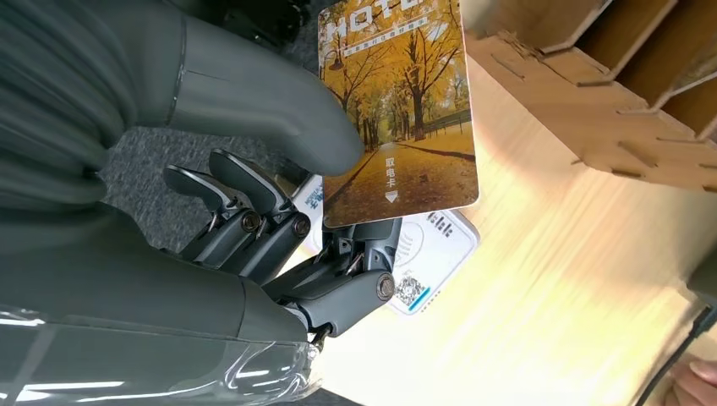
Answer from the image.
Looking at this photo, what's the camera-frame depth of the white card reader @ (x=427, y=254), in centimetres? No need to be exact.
I'd estimate 24cm.
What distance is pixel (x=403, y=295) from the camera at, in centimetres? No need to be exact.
Maybe 24cm.
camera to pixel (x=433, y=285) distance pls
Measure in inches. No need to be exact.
10in.
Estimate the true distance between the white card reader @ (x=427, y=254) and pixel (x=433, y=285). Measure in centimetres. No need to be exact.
Just about 2cm.
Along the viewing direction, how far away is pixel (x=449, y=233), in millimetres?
I'd estimate 238mm.
